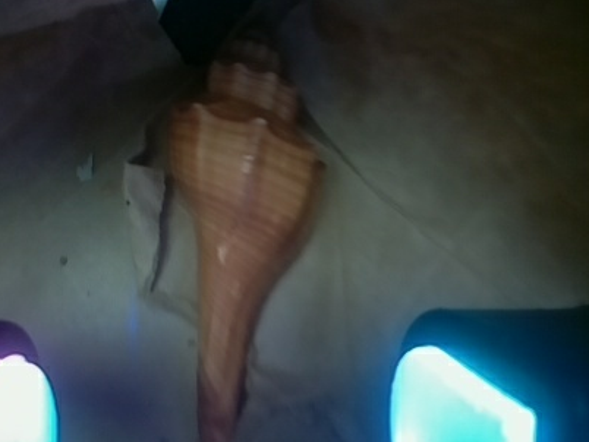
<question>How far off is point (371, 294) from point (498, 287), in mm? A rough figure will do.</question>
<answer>Estimated: 31mm.</answer>
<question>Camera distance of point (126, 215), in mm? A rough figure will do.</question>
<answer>About 110mm from the camera.</answer>
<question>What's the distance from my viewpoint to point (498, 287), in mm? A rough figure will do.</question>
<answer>Its depth is about 124mm.</answer>
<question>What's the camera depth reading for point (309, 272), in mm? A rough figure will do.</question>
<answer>Its depth is about 116mm.</answer>
